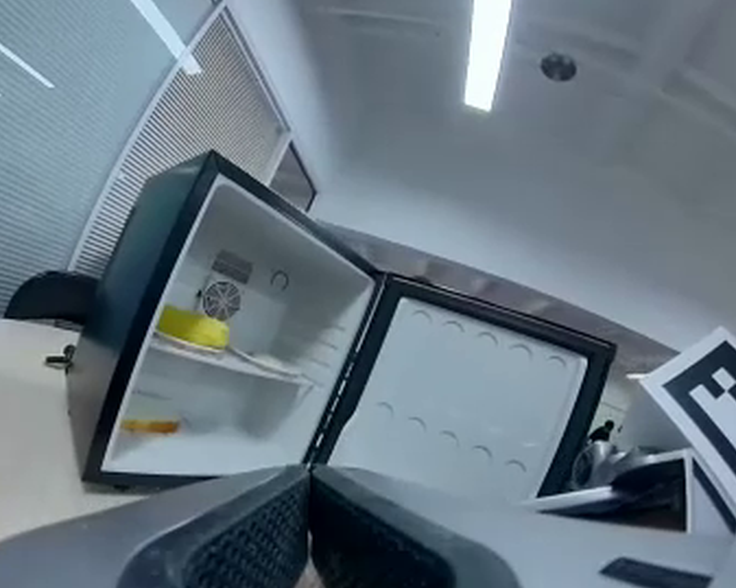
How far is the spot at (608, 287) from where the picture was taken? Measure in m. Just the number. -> 2.73
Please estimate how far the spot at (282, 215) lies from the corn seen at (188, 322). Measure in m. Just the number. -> 0.21
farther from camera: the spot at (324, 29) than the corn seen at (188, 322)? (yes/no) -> yes
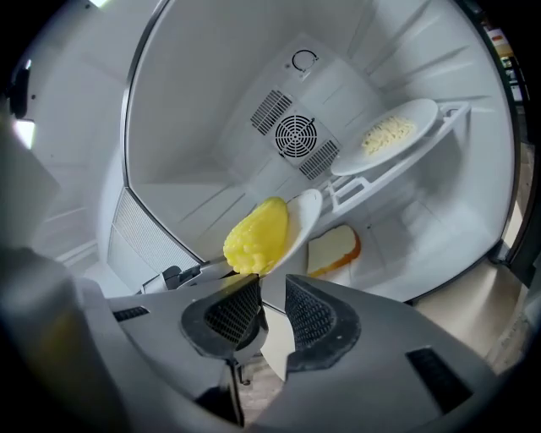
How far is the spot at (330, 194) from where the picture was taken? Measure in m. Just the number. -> 0.14
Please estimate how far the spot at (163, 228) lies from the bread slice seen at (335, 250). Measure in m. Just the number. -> 0.32
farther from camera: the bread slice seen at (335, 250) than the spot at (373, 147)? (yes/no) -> yes
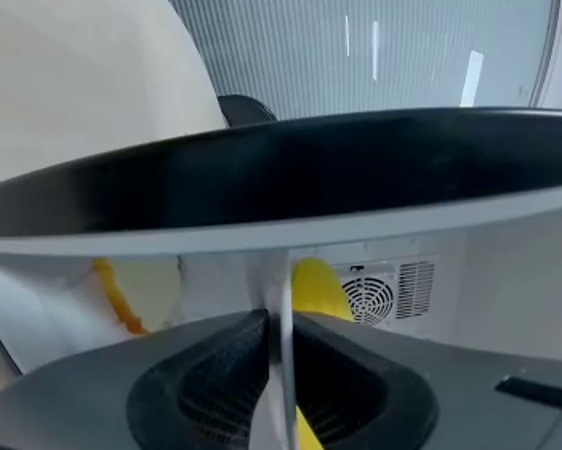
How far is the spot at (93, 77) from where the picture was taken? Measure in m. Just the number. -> 0.21
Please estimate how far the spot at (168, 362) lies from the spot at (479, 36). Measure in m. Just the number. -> 1.38
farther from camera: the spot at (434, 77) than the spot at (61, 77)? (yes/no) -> yes
